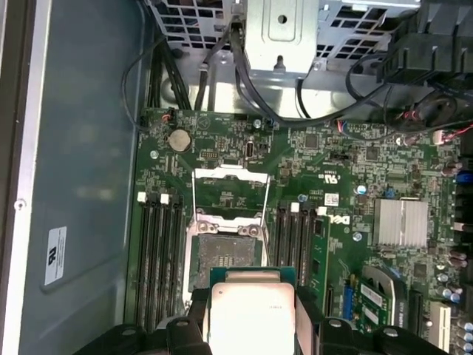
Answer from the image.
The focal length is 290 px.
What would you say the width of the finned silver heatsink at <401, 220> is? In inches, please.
About 1.8 in.
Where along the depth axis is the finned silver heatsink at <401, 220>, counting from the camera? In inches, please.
It's roughly 10.4 in from the lens.
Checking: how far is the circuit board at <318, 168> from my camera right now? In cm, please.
The camera is 27.5 cm from the circuit board at <318, 168>.
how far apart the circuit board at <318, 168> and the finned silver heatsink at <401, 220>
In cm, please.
They're about 8.8 cm apart.
